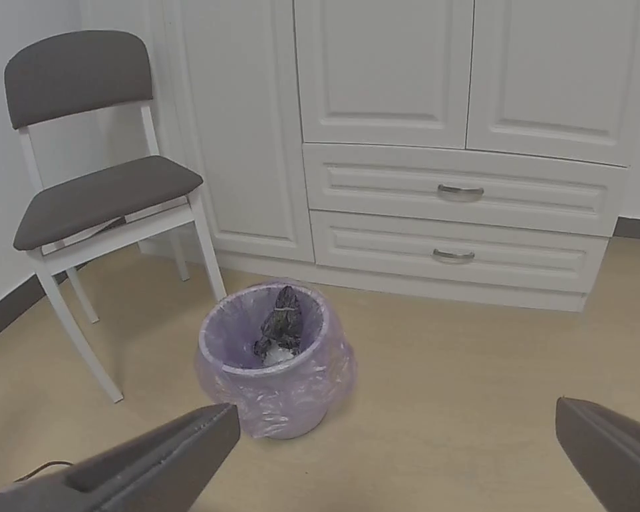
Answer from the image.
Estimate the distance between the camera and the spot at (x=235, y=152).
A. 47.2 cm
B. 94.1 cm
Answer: B
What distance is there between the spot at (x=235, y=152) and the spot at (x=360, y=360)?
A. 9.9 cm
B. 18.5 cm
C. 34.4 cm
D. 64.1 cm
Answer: D
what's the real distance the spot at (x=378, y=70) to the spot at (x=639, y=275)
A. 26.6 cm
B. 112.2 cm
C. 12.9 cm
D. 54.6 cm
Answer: B
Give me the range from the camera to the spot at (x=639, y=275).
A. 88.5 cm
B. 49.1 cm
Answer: A
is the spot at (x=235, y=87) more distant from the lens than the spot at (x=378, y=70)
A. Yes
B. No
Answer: A
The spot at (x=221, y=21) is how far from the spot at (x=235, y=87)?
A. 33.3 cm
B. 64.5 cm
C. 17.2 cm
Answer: C
